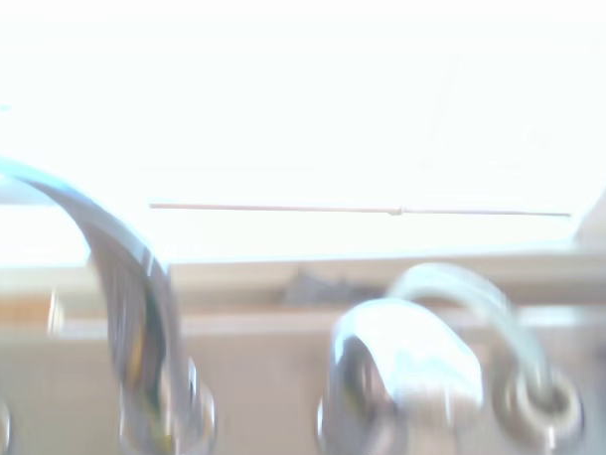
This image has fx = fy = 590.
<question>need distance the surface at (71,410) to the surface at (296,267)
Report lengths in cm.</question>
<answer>approx. 18.7 centimetres</answer>
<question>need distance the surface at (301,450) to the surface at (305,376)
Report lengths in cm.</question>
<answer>approx. 4.4 centimetres</answer>
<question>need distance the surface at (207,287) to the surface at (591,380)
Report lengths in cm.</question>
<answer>approx. 26.6 centimetres</answer>
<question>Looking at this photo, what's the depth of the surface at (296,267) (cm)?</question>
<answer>approx. 46.0 centimetres</answer>
